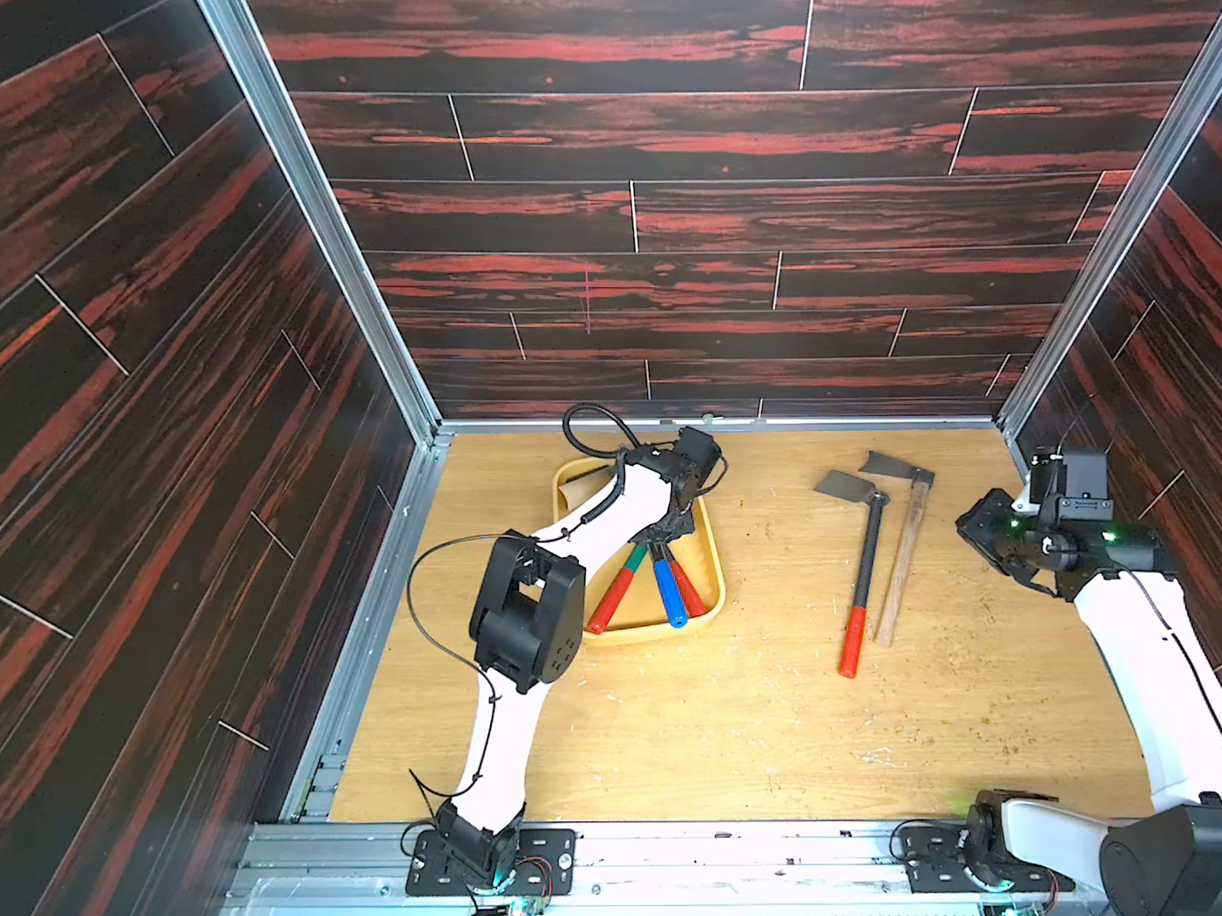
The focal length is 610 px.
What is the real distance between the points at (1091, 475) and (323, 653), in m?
1.037
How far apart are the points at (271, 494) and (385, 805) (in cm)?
44.1
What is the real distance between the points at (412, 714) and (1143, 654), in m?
0.861
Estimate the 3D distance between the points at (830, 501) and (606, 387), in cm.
48.2
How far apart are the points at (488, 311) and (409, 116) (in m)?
0.308
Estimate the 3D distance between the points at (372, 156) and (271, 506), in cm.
50.3
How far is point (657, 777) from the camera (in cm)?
82.7
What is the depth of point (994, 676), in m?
0.906
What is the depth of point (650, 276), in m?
0.986
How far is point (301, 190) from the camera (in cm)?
86.3
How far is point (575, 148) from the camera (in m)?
0.836
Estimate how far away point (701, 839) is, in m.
0.784
